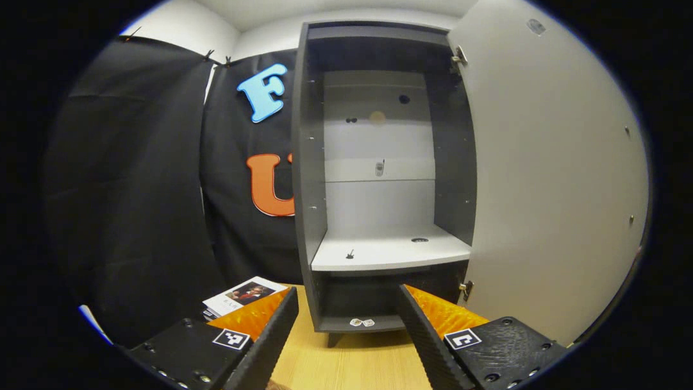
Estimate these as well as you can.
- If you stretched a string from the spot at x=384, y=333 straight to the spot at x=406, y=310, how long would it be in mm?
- Somewhere around 524 mm.
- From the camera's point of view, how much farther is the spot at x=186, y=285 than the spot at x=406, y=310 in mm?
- About 534 mm further away.
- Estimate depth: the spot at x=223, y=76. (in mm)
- 817 mm.
